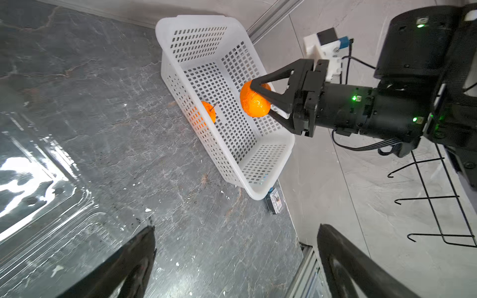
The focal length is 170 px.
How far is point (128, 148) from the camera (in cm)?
28.3
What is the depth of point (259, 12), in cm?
48.5
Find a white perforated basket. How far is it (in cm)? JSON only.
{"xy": [211, 60], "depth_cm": 46.6}
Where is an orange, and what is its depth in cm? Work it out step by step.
Position in the image: (256, 106)
Endpoints: (241, 88), (264, 115)
Size in pixels = √((264 − 241)² + (115 − 88)²) = 35 px
Real size ≈ 5.1 cm
Distance from the camera = focal length × real size / size in pixels = 170 × 5.1 / 35 = 24.8 cm
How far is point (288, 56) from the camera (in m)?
0.515
